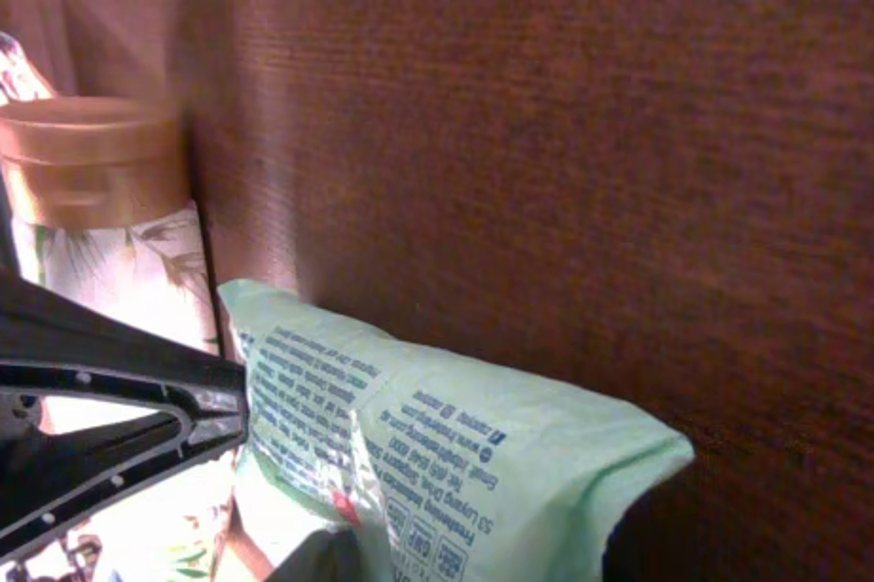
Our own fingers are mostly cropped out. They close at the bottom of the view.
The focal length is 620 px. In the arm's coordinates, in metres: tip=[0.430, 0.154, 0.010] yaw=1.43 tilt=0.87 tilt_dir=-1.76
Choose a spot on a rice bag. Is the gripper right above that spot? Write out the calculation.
Rice bag: pixel (480, 463)
Spot straight below the gripper: (442, 565)
Gap right in the picture ≈ 0.009 m
Gap up in the picture ≈ 0.023 m
Picture right, in the arm's axes = (cos(yaw), sin(yaw)) = (cos(1.43), sin(1.43)) = (0.140, 0.990)
Picture up, in the arm's axes = (-sin(yaw), cos(yaw)) = (-0.990, 0.140)
Move = gap right · picture right + gap up · picture up = 0.009 · (0.140, 0.990) + 0.023 · (-0.990, 0.140) = (-0.022, 0.012) m
Target = tip + move = (0.430, 0.154) + (-0.022, 0.012) = (0.408, 0.166) m
Length of the move = √((-0.022)² + 0.012²) = 0.025 m
Lined up (within 0.02 m)? 0.025 ≥ 0.02, so no
